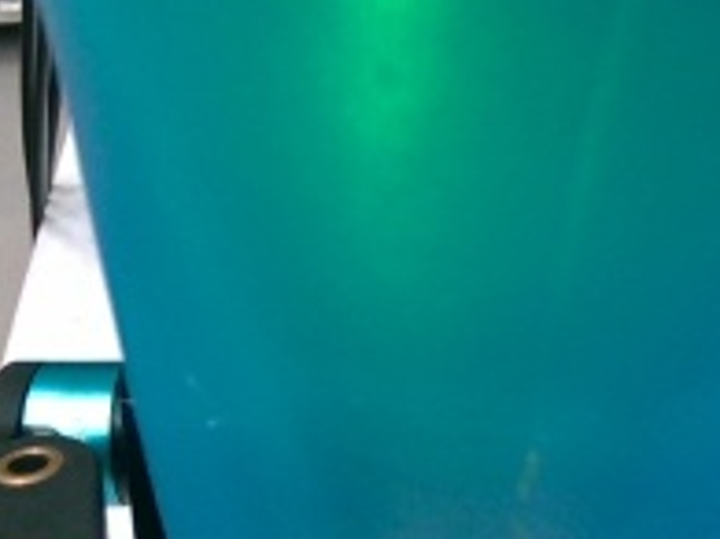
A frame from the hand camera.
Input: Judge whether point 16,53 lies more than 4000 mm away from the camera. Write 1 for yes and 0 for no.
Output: 0
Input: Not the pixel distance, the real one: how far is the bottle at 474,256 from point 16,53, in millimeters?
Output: 2116
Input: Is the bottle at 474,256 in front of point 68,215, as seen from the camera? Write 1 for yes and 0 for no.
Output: 1
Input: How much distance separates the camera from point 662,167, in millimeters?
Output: 40
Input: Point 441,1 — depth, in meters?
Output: 0.036
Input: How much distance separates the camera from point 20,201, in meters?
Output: 1.464
